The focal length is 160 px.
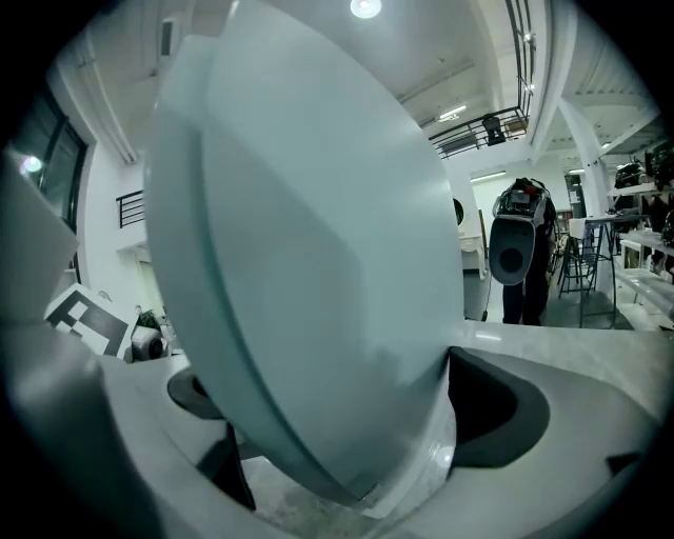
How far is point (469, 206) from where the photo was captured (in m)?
2.37

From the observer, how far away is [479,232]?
230.3cm

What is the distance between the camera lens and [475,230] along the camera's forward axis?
2357 millimetres

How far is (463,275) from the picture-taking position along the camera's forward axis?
2.64m

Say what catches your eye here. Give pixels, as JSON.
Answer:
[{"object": "grey box", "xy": [306, 275]}]

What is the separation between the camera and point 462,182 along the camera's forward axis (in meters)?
2.35
